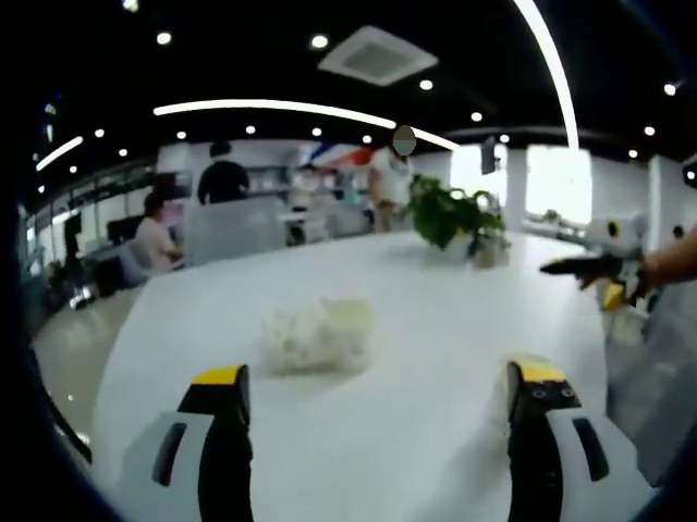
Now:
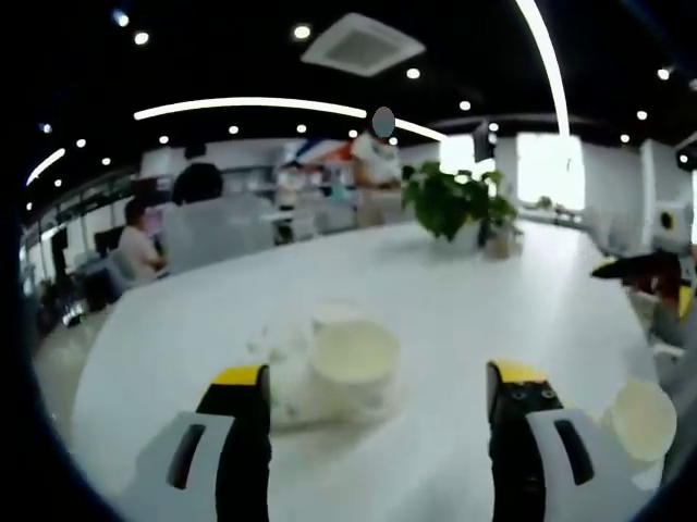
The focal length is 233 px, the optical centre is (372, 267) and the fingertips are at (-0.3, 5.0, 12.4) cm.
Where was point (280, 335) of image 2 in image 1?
[289, 323]
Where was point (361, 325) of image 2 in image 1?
[361, 317]
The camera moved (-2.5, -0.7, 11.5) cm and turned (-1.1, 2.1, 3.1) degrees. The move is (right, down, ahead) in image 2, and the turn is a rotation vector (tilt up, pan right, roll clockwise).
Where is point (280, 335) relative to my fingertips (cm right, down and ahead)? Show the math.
In image 1: (289, 323)
Lens distortion: too large to triangulate
Depth ~ 23.4 cm
Right of the camera ~ -10.1 cm
Down from the camera ~ 7.5 cm
From the fingertips = (right, down, depth) - fingertips = (-10.1, 7.5, 23.4) - (-0.3, 5.0, 12.4) = (-9.8, 2.5, 11.0) cm
If I closed now, would that point be between the fingertips? no
